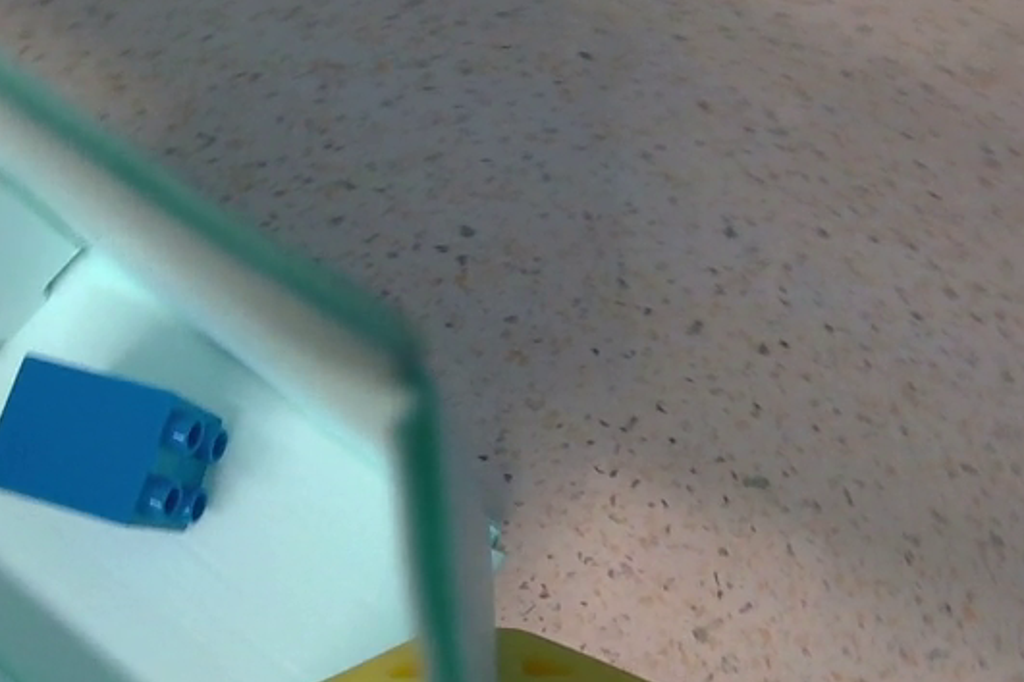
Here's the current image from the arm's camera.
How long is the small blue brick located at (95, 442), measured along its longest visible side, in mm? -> about 50 mm
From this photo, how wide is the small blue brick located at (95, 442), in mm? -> about 31 mm
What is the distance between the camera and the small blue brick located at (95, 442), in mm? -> about 170 mm
